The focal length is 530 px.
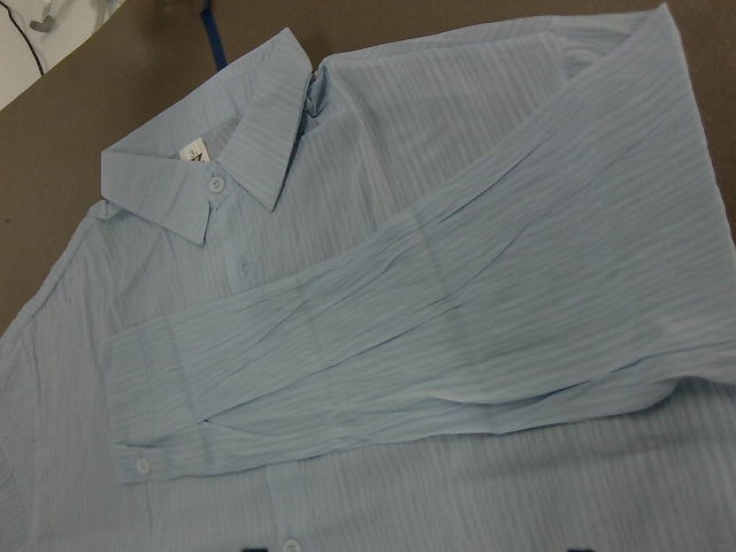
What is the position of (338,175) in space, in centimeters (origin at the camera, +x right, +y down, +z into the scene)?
(-2.1, -6.6, 35.5)

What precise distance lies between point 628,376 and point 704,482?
58 mm

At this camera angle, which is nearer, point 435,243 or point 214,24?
point 435,243

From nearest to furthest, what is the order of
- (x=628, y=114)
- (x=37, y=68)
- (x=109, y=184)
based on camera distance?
(x=628, y=114) → (x=109, y=184) → (x=37, y=68)

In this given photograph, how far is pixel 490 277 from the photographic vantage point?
303 mm

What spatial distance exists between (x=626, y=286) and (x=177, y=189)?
323 millimetres

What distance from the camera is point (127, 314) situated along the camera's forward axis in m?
0.428

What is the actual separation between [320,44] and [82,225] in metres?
0.260

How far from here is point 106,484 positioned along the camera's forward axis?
42.0 cm

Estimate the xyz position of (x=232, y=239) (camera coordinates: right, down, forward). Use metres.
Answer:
(-0.099, -0.025, 0.387)

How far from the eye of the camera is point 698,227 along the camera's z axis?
0.841 feet

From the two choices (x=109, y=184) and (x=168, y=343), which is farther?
(x=109, y=184)

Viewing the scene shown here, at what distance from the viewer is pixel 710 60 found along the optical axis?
0.877 feet

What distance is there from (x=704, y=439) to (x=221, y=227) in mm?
324

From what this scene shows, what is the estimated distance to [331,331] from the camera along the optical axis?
0.344 metres

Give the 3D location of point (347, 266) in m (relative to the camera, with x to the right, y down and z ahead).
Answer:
(-0.014, -0.005, 0.344)

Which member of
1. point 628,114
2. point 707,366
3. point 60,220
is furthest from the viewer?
point 60,220

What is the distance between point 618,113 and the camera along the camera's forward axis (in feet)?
0.922

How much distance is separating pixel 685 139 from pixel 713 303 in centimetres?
8.3

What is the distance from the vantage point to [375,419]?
1.064 ft

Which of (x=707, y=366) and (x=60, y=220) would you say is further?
(x=60, y=220)

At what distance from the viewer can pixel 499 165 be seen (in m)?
0.308

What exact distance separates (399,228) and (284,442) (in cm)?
16.0
